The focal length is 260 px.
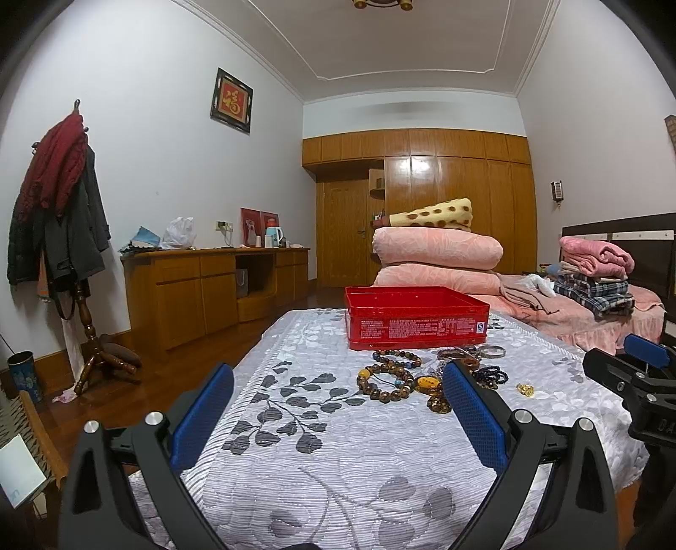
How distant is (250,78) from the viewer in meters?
2.299

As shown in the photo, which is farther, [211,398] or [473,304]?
[473,304]

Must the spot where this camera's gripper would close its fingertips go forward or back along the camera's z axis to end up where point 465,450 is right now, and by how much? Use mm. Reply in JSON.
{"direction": "forward", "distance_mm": 28}

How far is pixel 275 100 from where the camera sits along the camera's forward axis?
288.7 cm

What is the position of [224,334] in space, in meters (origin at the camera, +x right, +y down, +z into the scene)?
(-0.874, 0.351, 1.839)

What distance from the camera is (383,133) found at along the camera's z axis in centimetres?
338.5

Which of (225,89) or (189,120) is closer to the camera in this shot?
(189,120)

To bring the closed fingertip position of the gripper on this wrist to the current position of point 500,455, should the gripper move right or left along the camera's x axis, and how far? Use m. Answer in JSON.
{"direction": "right", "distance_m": 0.047}

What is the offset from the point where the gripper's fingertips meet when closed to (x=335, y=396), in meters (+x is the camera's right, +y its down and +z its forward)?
(-0.002, 0.081, 0.131)

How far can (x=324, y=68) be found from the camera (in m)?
2.695

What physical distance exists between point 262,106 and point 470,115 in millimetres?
3014

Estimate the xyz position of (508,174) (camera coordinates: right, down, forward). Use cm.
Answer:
(244.7, -162.4, 288.3)

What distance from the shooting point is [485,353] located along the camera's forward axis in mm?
353

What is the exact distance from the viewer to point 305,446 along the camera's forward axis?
179mm

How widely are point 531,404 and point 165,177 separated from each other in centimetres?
237.5

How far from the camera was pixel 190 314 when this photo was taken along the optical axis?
60.38 inches

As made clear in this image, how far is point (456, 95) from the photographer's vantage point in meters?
2.924

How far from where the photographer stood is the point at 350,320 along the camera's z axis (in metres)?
0.396

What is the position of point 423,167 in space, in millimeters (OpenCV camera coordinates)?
(1225, -1721, 3281)

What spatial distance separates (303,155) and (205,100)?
7.110 feet

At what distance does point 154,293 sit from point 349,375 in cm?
147.3

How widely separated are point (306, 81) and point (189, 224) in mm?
3072

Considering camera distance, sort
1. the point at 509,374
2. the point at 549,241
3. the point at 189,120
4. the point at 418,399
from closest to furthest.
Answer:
the point at 418,399 < the point at 509,374 < the point at 189,120 < the point at 549,241

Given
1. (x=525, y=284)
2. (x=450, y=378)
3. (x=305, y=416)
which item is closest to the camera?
(x=450, y=378)

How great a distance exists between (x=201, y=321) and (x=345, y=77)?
376.4 cm

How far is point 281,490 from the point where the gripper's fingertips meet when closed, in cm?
10.7

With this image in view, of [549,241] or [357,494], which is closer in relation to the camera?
[357,494]
